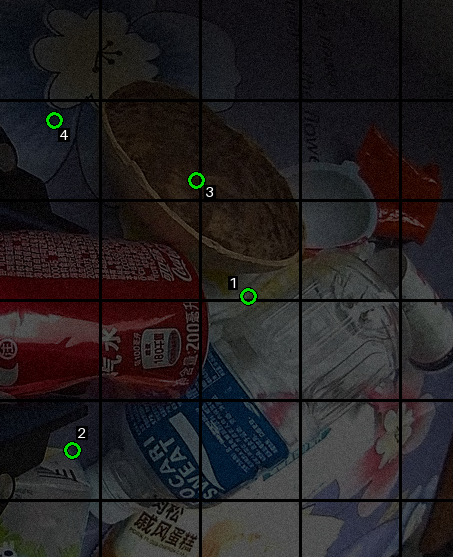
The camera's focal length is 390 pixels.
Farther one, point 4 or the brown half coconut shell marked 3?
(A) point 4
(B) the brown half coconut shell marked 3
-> B
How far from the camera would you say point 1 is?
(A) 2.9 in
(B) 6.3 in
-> B
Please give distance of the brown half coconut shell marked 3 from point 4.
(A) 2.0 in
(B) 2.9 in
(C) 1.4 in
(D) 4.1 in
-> B
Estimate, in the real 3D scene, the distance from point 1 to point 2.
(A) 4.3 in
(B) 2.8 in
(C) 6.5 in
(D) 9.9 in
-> A
